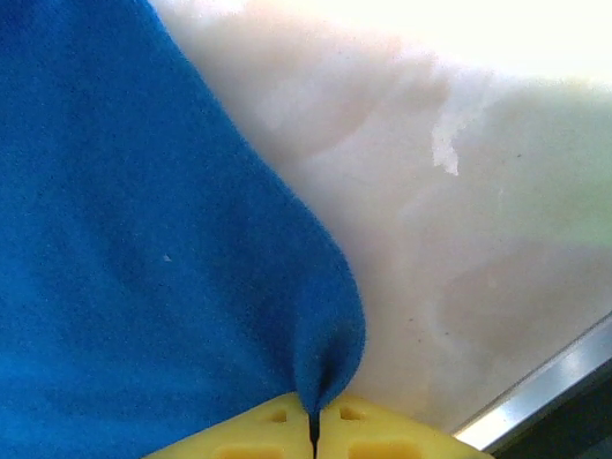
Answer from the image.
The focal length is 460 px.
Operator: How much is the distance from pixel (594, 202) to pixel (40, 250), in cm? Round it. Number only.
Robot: 9
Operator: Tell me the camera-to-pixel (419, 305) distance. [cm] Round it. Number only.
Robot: 8
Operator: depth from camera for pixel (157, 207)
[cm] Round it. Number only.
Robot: 8
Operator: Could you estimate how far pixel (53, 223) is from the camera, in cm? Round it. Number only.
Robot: 8
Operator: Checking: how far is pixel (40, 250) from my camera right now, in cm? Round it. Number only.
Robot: 8
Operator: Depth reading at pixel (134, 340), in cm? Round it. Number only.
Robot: 9
